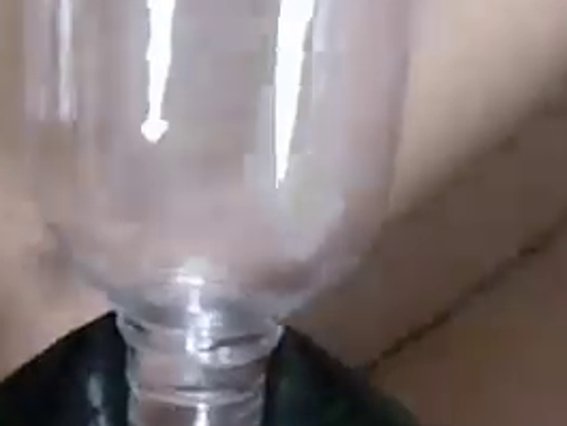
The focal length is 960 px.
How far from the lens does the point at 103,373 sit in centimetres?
12.2

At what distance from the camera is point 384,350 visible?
0.505 ft

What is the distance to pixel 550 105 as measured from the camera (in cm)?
14.3

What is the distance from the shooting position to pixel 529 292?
14.8 centimetres

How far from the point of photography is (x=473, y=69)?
14.1 cm

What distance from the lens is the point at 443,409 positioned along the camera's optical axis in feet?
0.469

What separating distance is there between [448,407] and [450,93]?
0.151ft

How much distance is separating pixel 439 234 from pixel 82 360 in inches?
2.30

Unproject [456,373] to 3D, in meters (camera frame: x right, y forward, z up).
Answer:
(0.026, 0.146, -0.024)

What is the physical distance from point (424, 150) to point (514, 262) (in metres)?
0.023

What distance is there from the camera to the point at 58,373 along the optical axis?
0.387 ft

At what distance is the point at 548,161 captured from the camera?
14.6cm

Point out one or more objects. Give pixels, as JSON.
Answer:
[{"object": "bottle", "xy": [221, 65]}]

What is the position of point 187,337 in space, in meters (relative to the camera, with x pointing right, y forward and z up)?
(-0.013, 0.125, -0.016)
